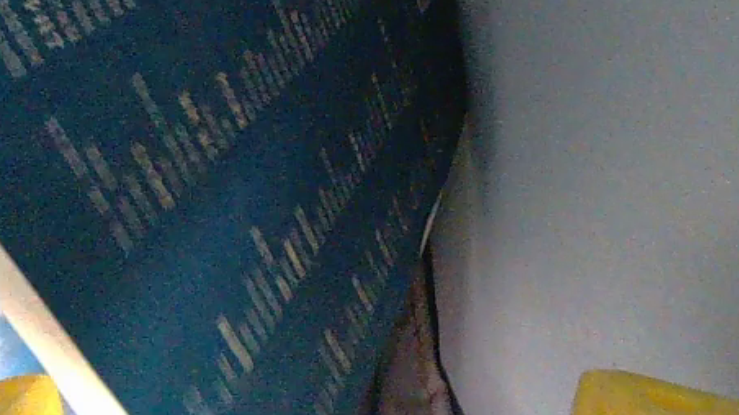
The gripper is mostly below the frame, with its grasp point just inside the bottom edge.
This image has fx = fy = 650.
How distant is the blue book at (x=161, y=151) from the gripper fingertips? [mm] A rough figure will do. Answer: around 45 mm
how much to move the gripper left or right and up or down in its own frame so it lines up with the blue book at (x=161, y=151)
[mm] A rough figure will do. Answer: left 25 mm, up 30 mm
